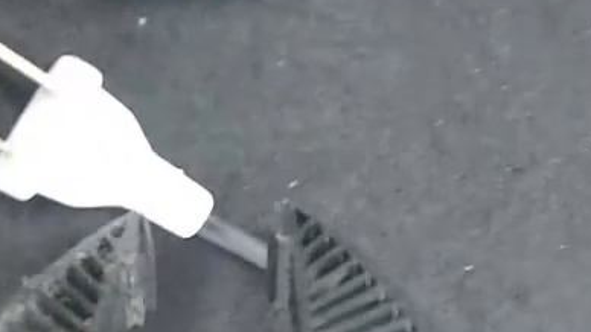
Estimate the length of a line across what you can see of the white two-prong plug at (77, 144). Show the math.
True span ≈ 2.5 cm
Opposite edges: (17, 199), (122, 103)
Apparent span = √((122 − 17)² + (199 − 103)²) = 142 px
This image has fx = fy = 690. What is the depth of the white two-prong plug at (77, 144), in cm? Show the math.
Distance from the camera = focal length × true span / apparent span = 690 × 2.5 / 142 = 12.1 cm
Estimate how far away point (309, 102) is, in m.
0.141
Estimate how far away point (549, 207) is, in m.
0.173
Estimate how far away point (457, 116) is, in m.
0.155
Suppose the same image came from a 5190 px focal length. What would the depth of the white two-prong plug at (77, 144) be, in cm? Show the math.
Distance from the camera = focal length × true span / apparent span = 5190 × 2.5 / 142 = 91.4 cm
